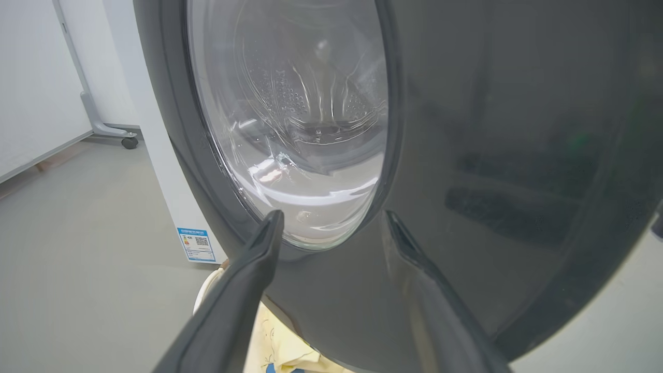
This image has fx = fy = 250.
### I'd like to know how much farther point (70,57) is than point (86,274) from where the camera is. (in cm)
About 33.7 cm.

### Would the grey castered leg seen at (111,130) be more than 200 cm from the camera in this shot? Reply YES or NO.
NO.

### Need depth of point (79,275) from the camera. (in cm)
About 58.3 cm.

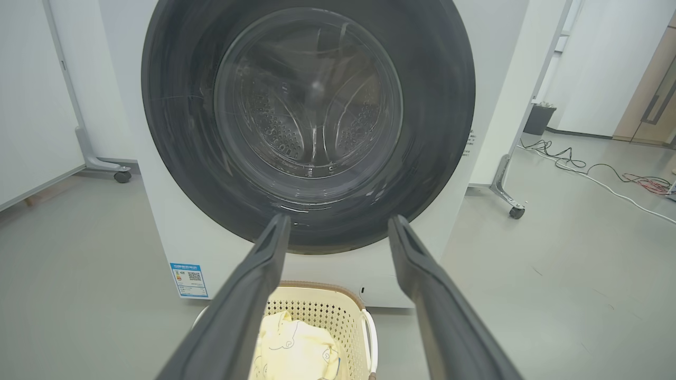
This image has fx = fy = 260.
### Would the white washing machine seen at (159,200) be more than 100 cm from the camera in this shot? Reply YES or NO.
NO.

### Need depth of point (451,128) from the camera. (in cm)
About 38.2 cm.

